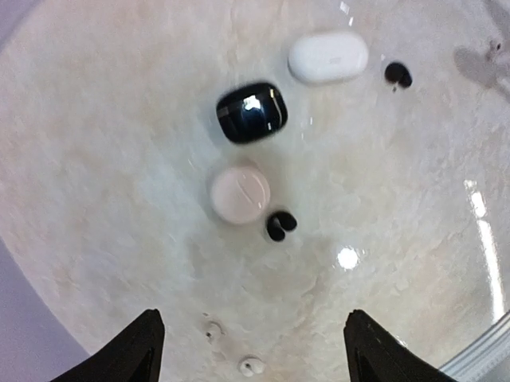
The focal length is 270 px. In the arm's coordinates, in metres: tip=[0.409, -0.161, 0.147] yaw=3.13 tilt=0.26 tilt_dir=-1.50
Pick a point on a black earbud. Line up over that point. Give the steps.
Black earbud: at (280, 222)
Going straight down, the gripper lands at: (257, 218)
Gap right in the picture ≈ 0.020 m
Gap up in the picture ≈ -0.002 m
Picture right, in the arm's axes = (cos(yaw), sin(yaw)) = (cos(3.13), sin(3.13)) = (-1.000, 0.012)
Picture up, in the arm's axes = (-sin(yaw), cos(yaw)) = (-0.012, -1.000)
Move = gap right · picture right + gap up · picture up = 0.020 · (-1.000, 0.012) + (-0.002) · (-0.012, -1.000) = (-0.020, 0.002) m
Goal = tip + move = (0.409, -0.161) + (-0.020, 0.002) = (0.389, -0.159) m
Length of the move = √((-0.020)² + 0.002²) = 0.02010 m
Lined up before moving (within 0.02 m)? 0.02010 ≥ 0.02, so no
